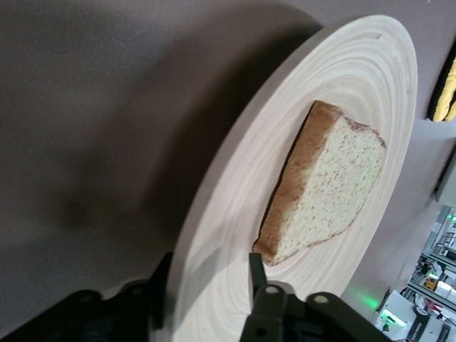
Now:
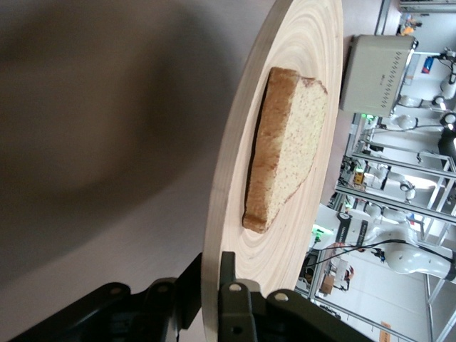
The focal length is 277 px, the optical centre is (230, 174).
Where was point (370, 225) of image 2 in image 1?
[452, 332]
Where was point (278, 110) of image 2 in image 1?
moved
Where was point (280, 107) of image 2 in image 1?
moved
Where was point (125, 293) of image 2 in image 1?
on the gripper
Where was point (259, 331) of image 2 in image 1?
on the gripper
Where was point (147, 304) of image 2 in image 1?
on the gripper
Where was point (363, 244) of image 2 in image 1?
out of view
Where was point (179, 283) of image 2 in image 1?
on the gripper
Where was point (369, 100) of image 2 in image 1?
out of view
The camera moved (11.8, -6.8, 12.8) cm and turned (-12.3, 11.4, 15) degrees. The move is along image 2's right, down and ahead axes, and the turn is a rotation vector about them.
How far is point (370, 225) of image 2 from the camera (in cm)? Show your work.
Match in image 1: (452, 332)
Lens distortion: small
With the camera's turn undone = (452, 332) rotated by (12.3, -11.4, -15) degrees = (382, 204)
Parallax in y = 204 - 225 = -21 px
Pixels from centre = 204 - 174 = 30 px
Depth = (focal length * move down - pixels from centre * move ahead) / parallax = (277 * (-6.8) - 30 * 12.8) / (-21) = (-1883.6 - 384) / (-21) = -2267.6 / (-21) = 108.0 cm
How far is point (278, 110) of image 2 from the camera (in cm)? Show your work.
Match in image 1: it moved, so can't triangulate
Depth ~ 14.6 cm
